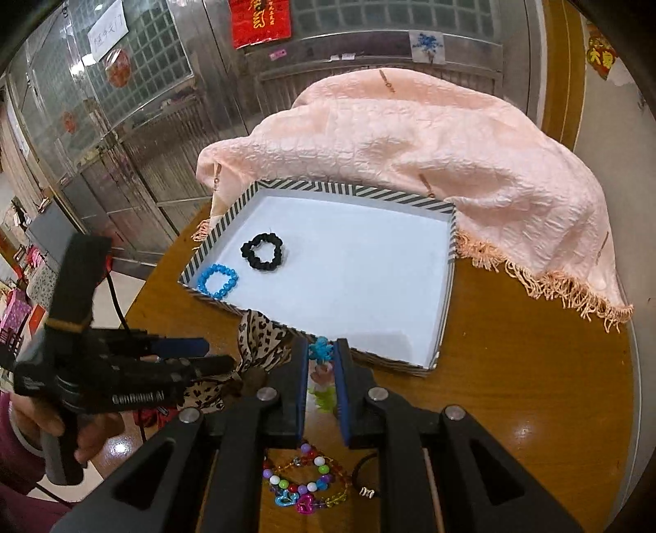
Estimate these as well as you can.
Assess if the surface at (421, 202) is at a larger distance from the camera than the surface at (205, 174).
=> No.
Depth check: is the surface at (135, 270) in front of the surface at (502, 308) from the camera's point of view?
=> No.
Is the surface at (293, 368) out past 200 mm from the camera?
=> No.
Please report the distance between the lens and the surface at (300, 463). A rough figure will do.
=> Around 187 mm.
In this picture, how far from the camera is the surface at (523, 292)? A rough figure will do.
=> About 245 mm.
Judging from the image, how far is the surface at (293, 368) from the surface at (502, 308)? A rough figure will do.
=> That's roughly 274 mm.
